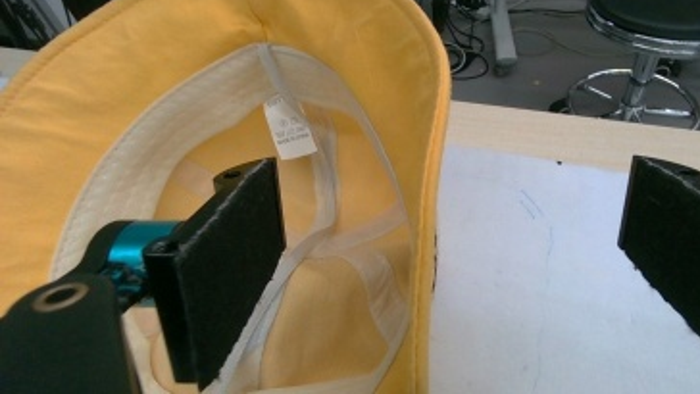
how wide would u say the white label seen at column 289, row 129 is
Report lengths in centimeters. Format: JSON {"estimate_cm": 1.7}
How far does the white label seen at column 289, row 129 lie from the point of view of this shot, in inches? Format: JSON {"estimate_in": 8.3}
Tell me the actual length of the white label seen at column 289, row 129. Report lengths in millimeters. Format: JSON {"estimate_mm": 32}
